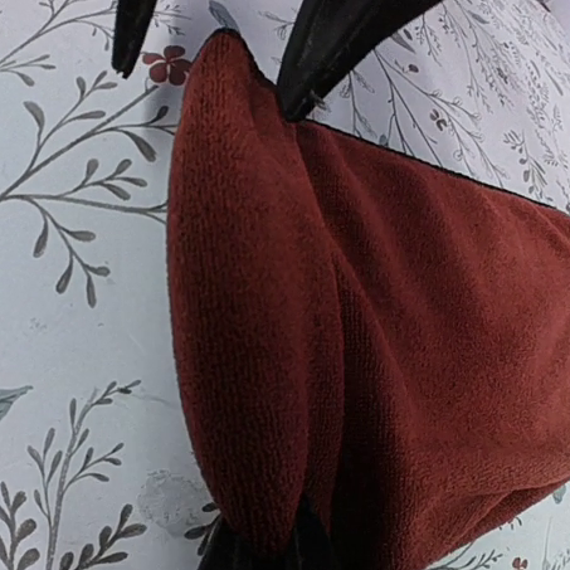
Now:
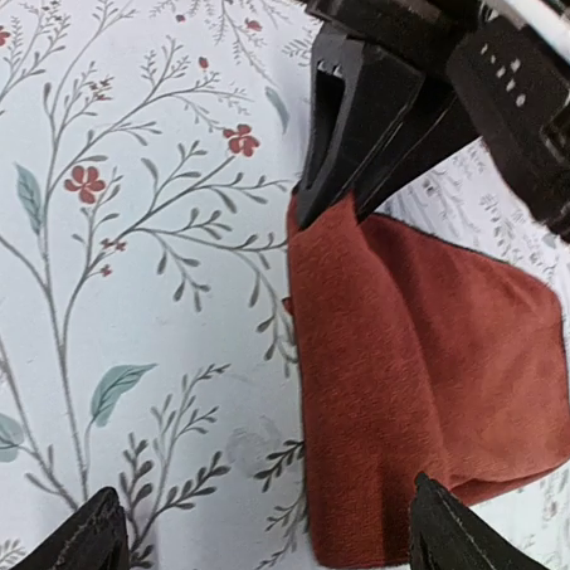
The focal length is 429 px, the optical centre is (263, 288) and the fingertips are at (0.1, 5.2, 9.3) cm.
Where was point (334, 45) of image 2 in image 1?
out of view
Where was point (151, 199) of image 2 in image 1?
[32, 154]
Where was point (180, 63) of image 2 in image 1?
out of view
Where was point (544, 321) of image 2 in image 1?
out of view
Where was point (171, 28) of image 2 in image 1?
out of view
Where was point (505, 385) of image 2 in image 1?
[558, 359]
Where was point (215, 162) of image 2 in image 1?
[128, 96]
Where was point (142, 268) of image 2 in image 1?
[14, 250]
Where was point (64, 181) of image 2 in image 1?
out of view
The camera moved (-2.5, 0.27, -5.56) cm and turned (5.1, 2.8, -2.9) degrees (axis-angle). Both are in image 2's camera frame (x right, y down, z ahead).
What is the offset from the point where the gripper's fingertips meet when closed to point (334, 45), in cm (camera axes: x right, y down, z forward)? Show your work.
In image 1: out of view, so can't triangulate
Estimated depth ≈ 13.5 cm
Right of the camera ≈ 2.5 cm
Down from the camera ≈ -8.7 cm
Offset = (right, down, depth) - fingertips = (2.5, -8.7, 13.5) - (0.1, 5.2, 9.3) = (2.4, -13.9, 4.2) cm
Would the fingertips close on that exact spot? no
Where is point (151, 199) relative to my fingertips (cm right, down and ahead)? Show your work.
In image 1: (32, 154)
Lens distortion: too large to triangulate
Estimated depth ≈ 16.0 cm
Right of the camera ≈ -4.3 cm
Down from the camera ≈ -3.5 cm
Offset = (right, down, depth) - fingertips = (-4.3, -3.5, 16.0) - (0.1, 5.2, 9.3) = (-4.4, -8.7, 6.7) cm
Would the fingertips close on that exact spot? no
